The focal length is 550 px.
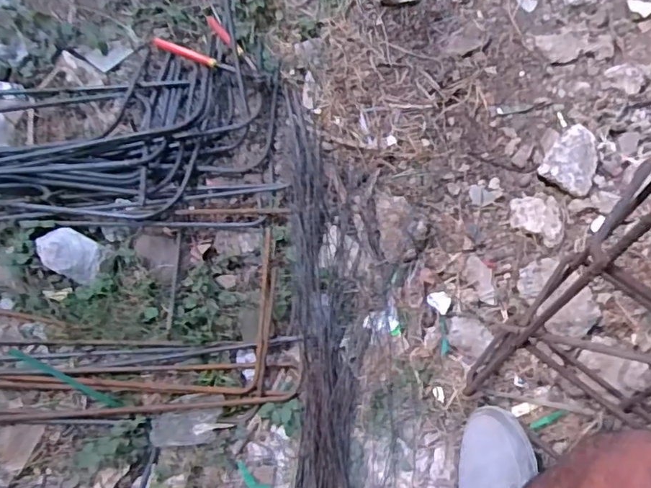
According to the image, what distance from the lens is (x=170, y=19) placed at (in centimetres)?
109.2

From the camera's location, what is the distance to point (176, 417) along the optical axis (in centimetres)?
80.8

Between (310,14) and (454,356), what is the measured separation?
70.3cm

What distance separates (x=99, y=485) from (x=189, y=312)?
26.8 cm

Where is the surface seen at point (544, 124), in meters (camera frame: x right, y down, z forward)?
(0.377, -0.205, 0.936)

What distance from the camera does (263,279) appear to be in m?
0.84

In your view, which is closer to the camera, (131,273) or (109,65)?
(131,273)

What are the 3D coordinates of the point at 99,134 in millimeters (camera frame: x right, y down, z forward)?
(-390, -188, 979)

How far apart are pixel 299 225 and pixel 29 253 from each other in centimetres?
42.6

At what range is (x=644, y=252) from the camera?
33.12 inches

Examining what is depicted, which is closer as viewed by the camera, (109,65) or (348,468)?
(348,468)

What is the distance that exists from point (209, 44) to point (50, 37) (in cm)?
30.6

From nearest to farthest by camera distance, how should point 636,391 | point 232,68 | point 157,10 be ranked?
1. point 636,391
2. point 232,68
3. point 157,10

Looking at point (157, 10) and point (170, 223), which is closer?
point (170, 223)

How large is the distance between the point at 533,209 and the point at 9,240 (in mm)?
855

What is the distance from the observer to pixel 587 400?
2.550 ft

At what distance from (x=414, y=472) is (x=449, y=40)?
29.79 inches

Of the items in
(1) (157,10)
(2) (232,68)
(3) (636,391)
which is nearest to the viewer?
(3) (636,391)

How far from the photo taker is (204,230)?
2.974 feet

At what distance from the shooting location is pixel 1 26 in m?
1.11

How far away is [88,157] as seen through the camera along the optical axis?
951 mm

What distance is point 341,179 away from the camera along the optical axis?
0.92 metres

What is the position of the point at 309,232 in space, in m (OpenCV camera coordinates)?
(-0.024, -0.018, 0.845)
